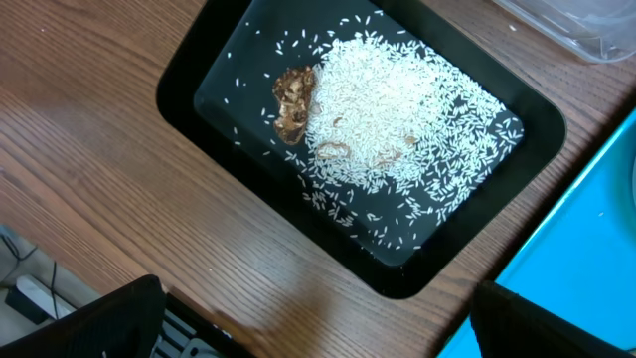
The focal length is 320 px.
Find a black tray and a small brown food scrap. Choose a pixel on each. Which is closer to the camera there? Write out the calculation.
Black tray: at (396, 271), depth ≈ 28.8 cm
Small brown food scrap: at (294, 84), depth ≈ 25.2 cm
Comparison: 25.2 < 28.8
Closer to the camera: small brown food scrap
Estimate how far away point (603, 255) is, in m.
0.259
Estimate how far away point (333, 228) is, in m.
0.293
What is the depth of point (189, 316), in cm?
33.7
